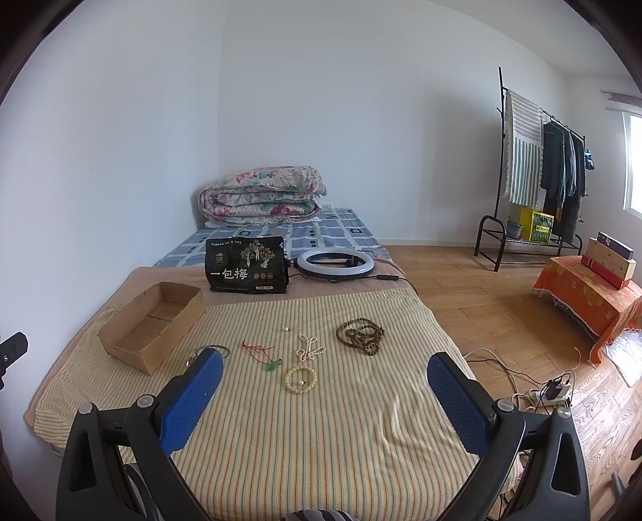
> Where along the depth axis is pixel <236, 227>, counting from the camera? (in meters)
about 1.36 meters
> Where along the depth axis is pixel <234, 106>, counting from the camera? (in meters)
about 1.43 meters
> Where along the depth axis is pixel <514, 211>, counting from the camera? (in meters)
about 1.62 meters
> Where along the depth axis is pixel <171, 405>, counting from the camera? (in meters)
about 0.06 meters
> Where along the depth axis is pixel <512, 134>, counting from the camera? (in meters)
about 1.21 meters
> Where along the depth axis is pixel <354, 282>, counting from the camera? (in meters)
about 0.73 meters
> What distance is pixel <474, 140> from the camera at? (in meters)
about 1.59 meters
